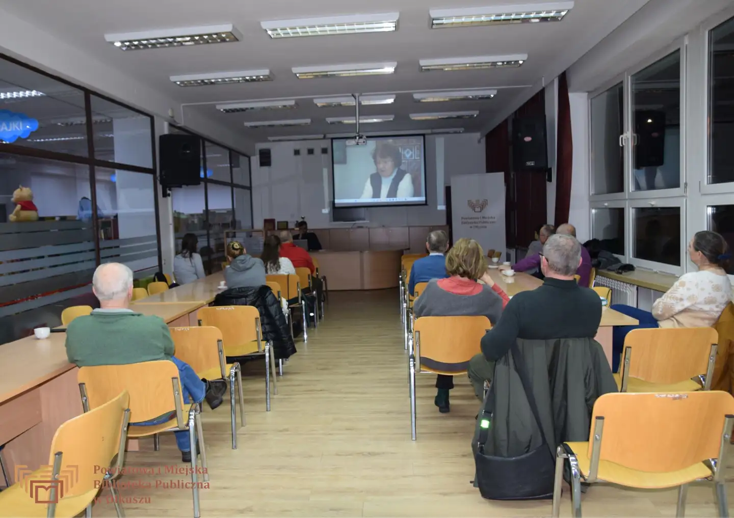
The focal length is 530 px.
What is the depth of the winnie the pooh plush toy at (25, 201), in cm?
504.3
